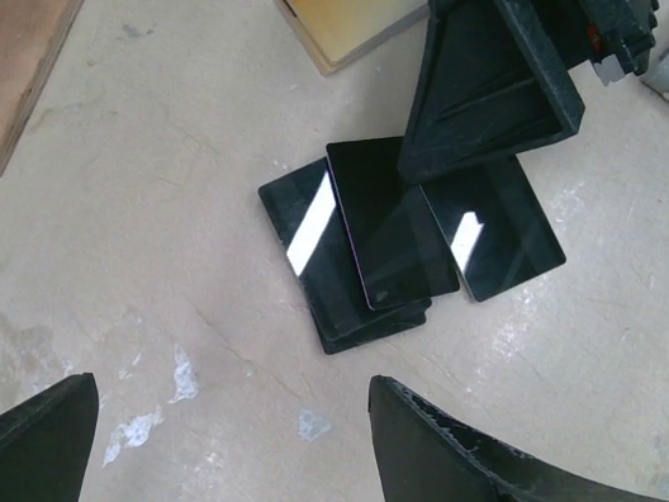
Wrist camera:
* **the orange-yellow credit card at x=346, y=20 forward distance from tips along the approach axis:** 0.210 m
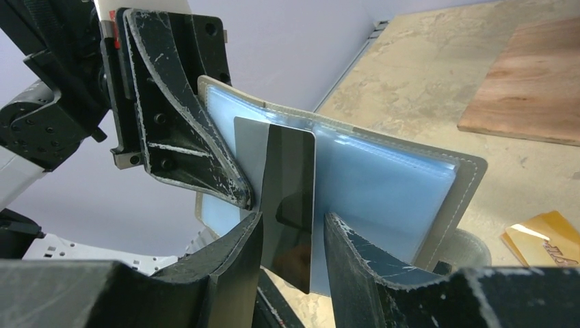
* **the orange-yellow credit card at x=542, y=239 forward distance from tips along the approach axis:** 0.078 m
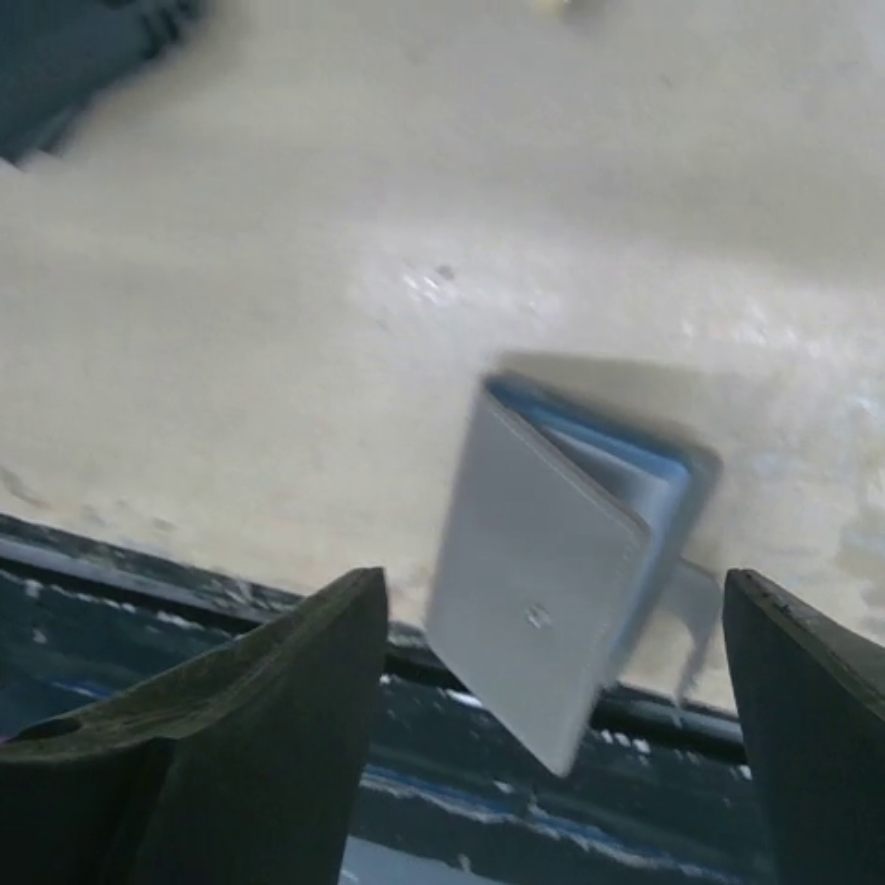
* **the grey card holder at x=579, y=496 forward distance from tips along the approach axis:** 0.060 m
